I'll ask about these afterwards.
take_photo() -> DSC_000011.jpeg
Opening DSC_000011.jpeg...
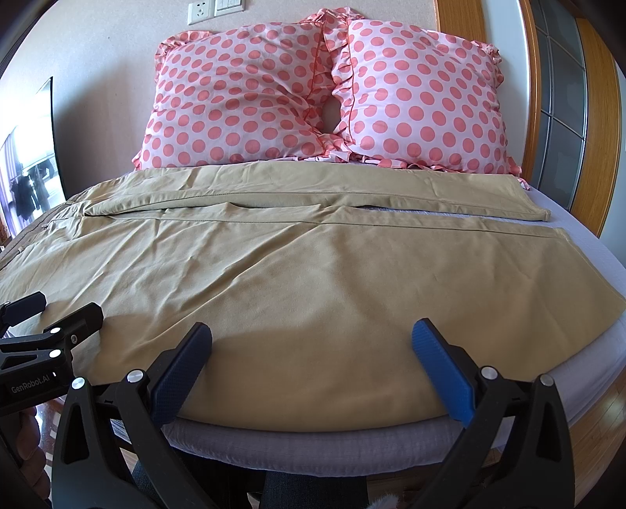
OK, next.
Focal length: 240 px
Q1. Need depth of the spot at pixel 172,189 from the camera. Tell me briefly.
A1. It's roughly 32.3 cm from the lens.

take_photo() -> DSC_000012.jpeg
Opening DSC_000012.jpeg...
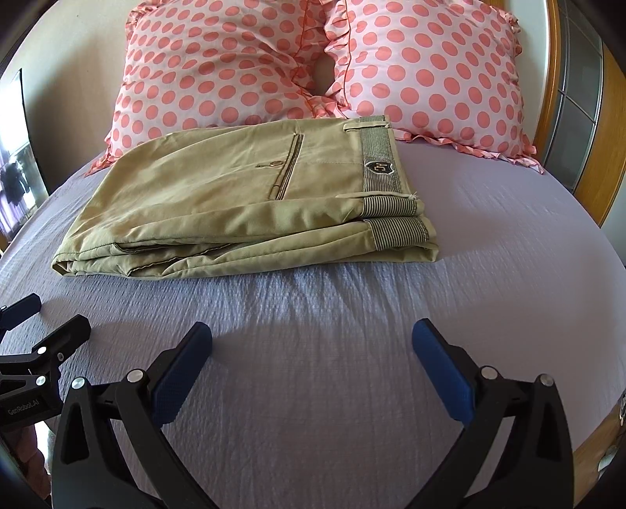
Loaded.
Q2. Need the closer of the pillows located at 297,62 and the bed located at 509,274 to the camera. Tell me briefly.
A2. The bed is nearer.

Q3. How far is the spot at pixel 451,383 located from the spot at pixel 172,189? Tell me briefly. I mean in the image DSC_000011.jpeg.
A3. It's about 39.9 cm.

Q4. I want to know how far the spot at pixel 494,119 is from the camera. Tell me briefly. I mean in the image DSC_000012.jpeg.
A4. The spot at pixel 494,119 sits about 26.7 cm away.

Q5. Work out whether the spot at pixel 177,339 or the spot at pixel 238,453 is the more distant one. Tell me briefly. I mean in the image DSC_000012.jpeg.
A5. The spot at pixel 177,339 is further away.

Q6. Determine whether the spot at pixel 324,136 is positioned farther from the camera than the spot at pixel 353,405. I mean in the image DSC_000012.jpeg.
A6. yep

